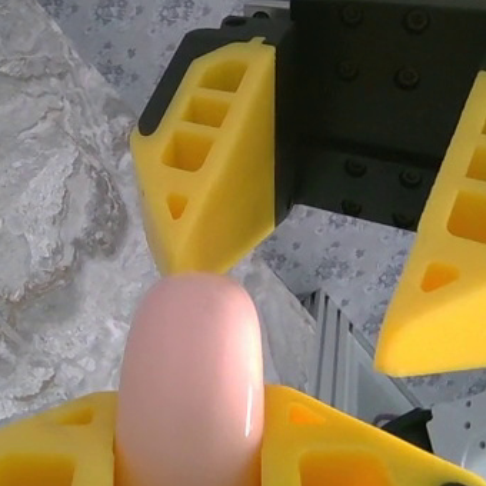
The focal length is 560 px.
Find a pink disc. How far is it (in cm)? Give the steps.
Position in the image: (192, 342)
Endpoints: (117, 415), (263, 415)
Apparent span = 263 − 117 = 146 px
True span ≈ 1.9 cm
Depth = focal length × true span ÷ apparent span = 560 × 1.9 ÷ 146 = 7.3 cm
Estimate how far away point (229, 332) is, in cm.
7.5
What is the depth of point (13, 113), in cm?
51.5
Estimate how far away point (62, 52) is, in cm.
63.2
